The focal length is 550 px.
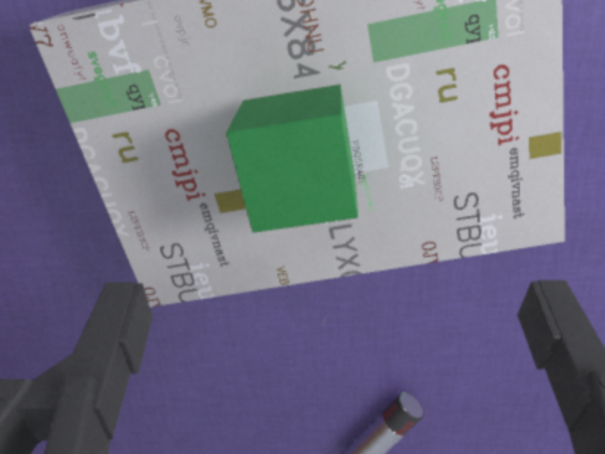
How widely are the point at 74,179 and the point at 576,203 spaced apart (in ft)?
0.824

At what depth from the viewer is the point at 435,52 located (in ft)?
0.670

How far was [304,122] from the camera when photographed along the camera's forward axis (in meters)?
0.180

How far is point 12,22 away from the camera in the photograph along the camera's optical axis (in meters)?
0.243

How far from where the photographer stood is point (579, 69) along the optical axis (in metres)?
0.239

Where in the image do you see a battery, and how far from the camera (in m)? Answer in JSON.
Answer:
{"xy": [381, 435], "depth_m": 0.334}

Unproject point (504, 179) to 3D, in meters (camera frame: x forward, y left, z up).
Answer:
(0.228, -0.085, 0.020)

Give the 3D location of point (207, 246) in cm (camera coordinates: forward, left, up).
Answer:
(25.2, 4.3, -0.8)

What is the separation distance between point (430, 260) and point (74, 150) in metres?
0.179

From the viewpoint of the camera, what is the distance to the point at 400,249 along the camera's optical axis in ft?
0.811

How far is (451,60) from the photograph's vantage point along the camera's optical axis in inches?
8.09

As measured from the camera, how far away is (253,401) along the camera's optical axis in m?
0.348

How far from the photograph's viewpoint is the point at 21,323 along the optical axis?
0.327 metres

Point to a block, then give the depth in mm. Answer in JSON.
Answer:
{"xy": [294, 159], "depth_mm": 187}

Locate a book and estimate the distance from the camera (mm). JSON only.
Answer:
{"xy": [406, 74], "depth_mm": 209}
